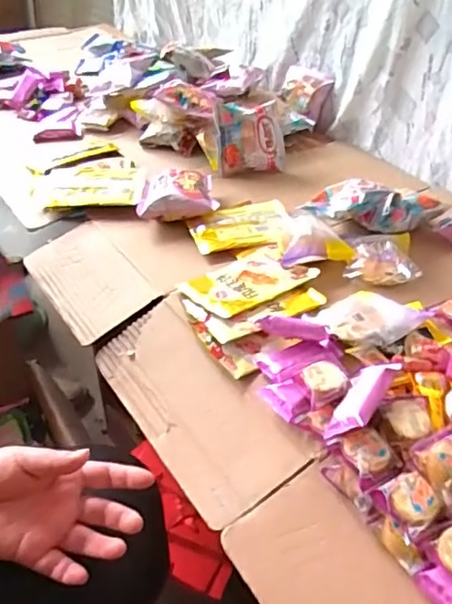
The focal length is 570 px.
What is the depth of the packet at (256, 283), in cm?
72.7
